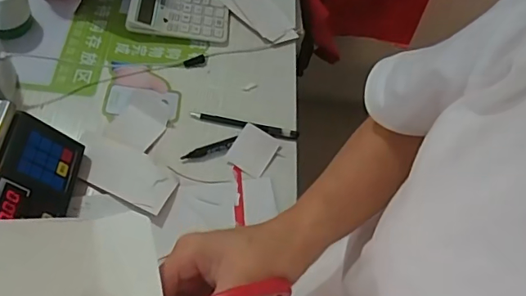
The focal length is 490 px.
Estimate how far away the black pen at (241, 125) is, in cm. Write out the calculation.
Edges: (190, 115), (298, 136)
Physical span across the line of sight: about 15.6 cm
Span in pixels = sqrt((298 - 190)^2 + (136 - 115)^2) = 110 px
Depth = focal length * physical span / span in pixels = 490 * 15.6 / 110 = 69.5 cm
